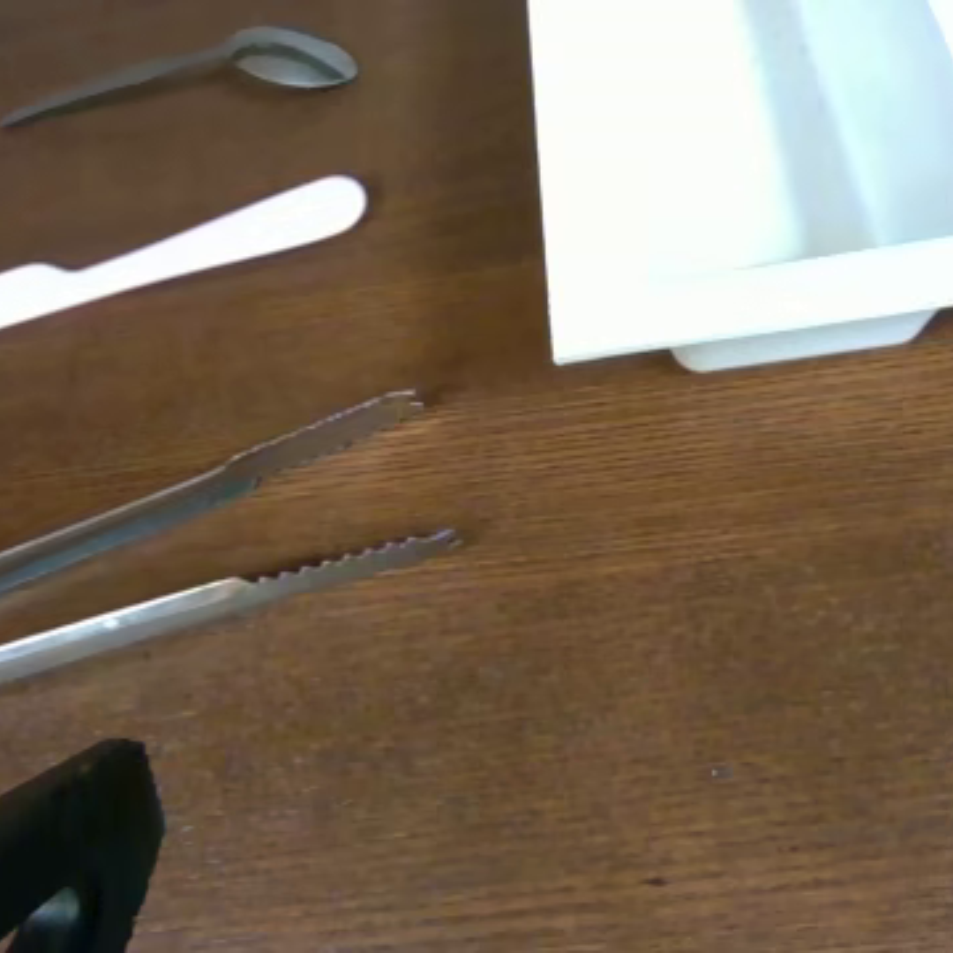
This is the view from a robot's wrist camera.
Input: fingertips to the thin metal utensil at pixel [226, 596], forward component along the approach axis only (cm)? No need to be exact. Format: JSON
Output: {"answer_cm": 10}
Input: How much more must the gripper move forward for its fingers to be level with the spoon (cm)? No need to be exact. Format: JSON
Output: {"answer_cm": 25}
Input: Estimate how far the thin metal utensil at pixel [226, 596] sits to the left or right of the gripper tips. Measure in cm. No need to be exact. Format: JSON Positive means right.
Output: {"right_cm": -8}
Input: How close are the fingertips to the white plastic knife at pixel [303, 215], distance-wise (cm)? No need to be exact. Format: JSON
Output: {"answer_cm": 21}
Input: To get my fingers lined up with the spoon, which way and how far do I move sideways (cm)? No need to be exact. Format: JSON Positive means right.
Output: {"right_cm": -9}
